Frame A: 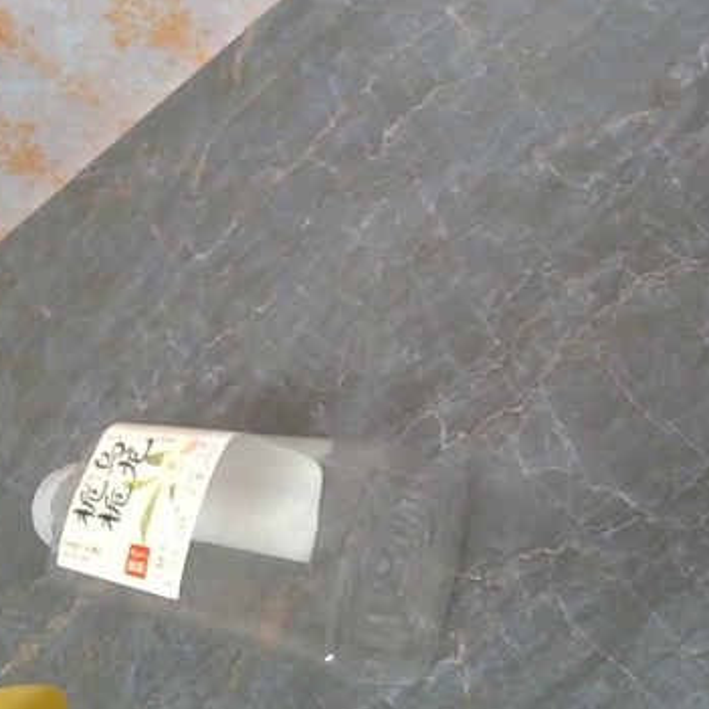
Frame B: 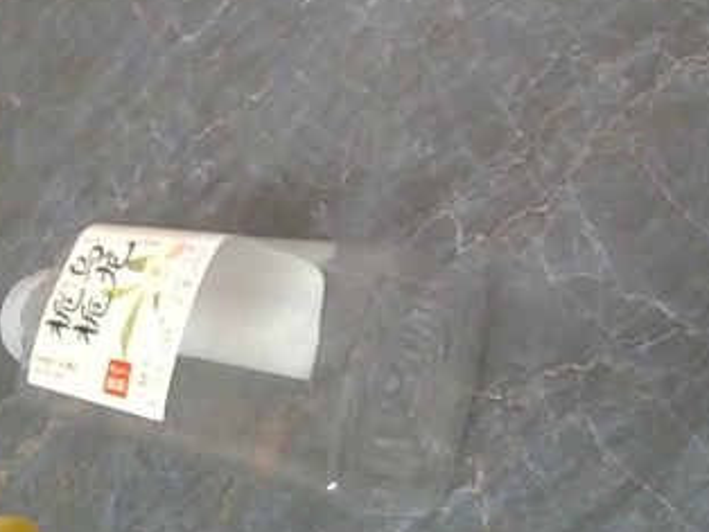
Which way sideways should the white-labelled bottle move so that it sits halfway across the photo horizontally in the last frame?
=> Right.
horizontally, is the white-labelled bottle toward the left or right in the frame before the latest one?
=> Left.
